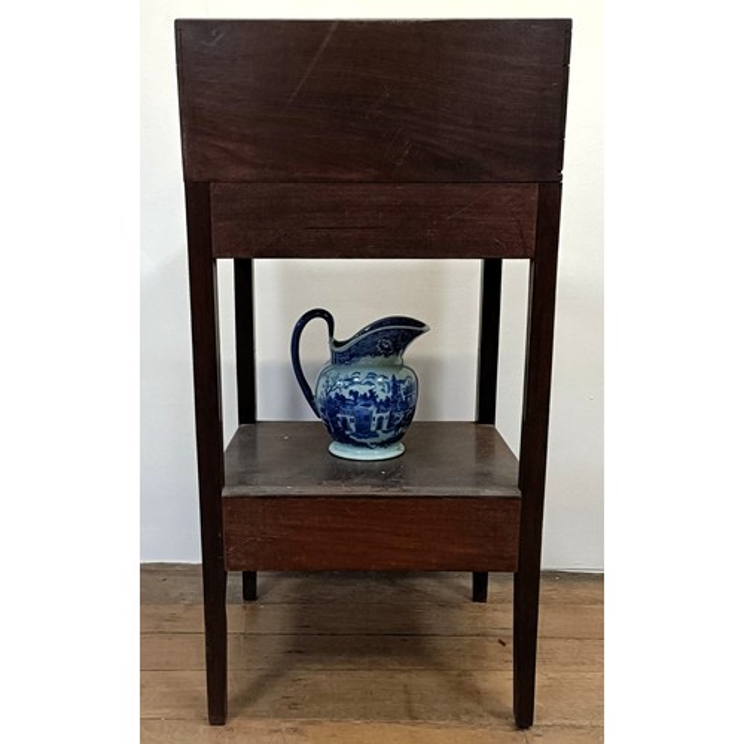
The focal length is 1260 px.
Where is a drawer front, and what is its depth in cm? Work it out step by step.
Pixel: (375, 219)
Edge pixels: (212, 216), (533, 222)
Apparent size = √((533 − 212)² + (222 − 216)²) = 321 px
True size ≈ 37.5 cm
Depth = focal length × true size / apparent size = 1260 × 37.5 / 321 = 147.2 cm
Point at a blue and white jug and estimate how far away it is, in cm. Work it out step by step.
Pixel: (363, 386)
Edge pixels: (360, 331), (368, 459)
Apparent size = √((368 − 360)² + (459 − 331)²) = 128 px
True size ≈ 16.7 cm
Depth = focal length × true size / apparent size = 1260 × 16.7 / 128 = 164.4 cm
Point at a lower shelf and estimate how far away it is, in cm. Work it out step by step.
Pixel: (369, 503)
Edge pixels: (223, 500), (518, 503)
Apparent size = √((518 − 223)² + (503 − 500)²) = 295 px
True size ≈ 35.8 cm
Depth = focal length × true size / apparent size = 1260 × 35.8 / 295 = 152.9 cm
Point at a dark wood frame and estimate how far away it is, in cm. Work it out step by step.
Pixel: (390, 222)
Edge pixels: (372, 26), (521, 722)
Apparent size = √((521 − 372)² + (722 − 26)²) = 712 px
True size ≈ 82.2 cm
Depth = focal length × true size / apparent size = 1260 × 82.2 / 712 = 145.5 cm
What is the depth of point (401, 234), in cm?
147.4
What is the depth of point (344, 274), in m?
2.00
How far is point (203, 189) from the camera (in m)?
1.47
